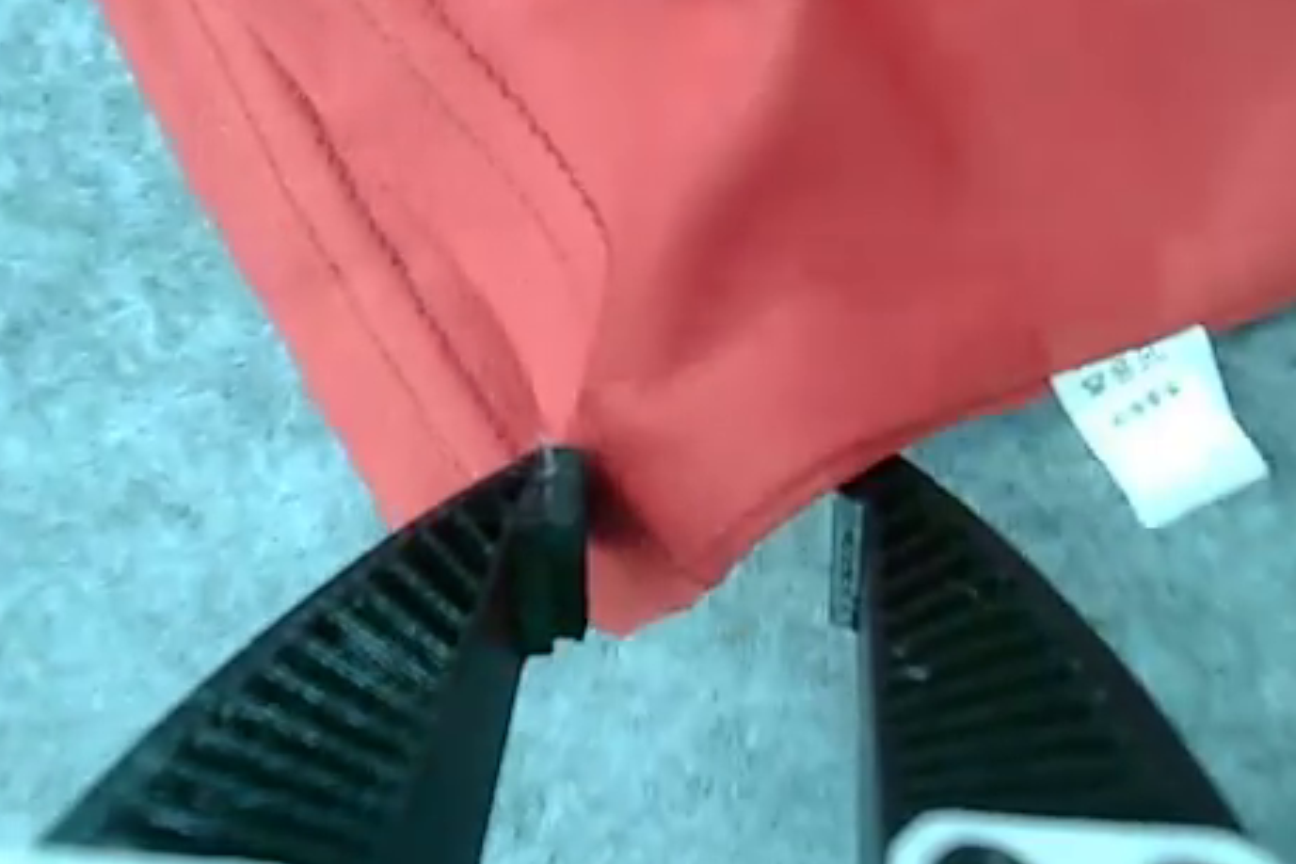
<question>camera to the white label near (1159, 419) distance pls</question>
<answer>14.0 cm.</answer>
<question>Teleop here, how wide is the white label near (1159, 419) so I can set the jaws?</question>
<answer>1.5 cm.</answer>
